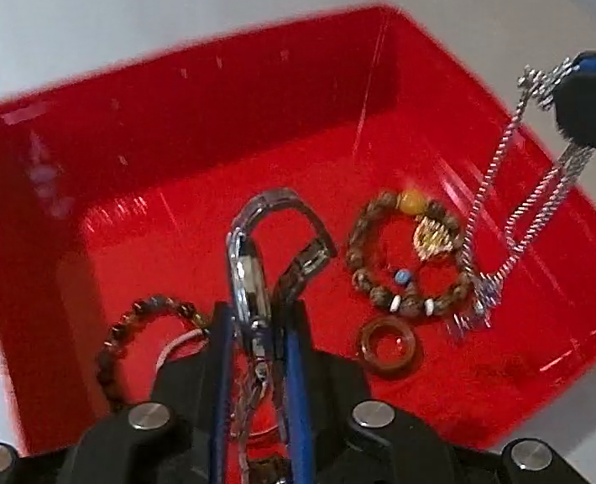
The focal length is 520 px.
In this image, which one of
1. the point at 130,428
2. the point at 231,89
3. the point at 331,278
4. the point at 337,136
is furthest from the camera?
the point at 337,136

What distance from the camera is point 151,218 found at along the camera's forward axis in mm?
268

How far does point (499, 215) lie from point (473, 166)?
0.105ft

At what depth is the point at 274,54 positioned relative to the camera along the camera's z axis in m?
0.277

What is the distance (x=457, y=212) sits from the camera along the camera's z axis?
0.945 ft

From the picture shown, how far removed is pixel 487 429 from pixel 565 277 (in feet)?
0.291

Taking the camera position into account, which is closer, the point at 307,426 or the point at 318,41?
the point at 307,426

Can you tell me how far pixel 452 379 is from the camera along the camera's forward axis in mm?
233

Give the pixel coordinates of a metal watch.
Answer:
[258, 276]

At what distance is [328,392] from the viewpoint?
9.2 cm

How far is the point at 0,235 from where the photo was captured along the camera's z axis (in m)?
0.192

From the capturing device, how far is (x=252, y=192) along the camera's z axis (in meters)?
0.283

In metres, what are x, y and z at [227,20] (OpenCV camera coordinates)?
(-0.054, -0.175, 0.379)

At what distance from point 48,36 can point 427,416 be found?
0.376 metres

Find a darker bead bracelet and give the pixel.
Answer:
[137, 339]

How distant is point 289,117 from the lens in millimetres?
309

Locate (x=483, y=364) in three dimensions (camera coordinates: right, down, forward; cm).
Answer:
(9.2, 6.2, 23.8)

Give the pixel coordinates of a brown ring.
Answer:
(390,349)

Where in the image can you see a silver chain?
(519, 217)

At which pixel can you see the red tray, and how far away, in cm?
[175, 133], 28.1 cm

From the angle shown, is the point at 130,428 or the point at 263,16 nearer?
the point at 130,428

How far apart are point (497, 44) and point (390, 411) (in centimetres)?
40.2

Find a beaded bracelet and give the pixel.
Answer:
(405, 255)
